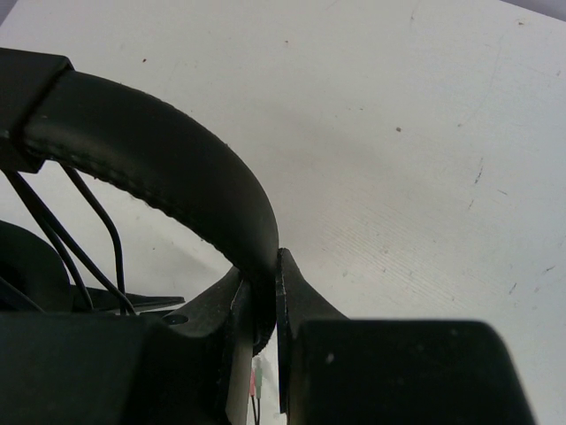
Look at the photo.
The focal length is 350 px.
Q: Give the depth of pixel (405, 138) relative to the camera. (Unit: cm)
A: 44 cm.
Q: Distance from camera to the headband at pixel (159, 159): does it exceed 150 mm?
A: No.
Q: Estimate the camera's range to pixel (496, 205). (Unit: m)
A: 0.41 m.
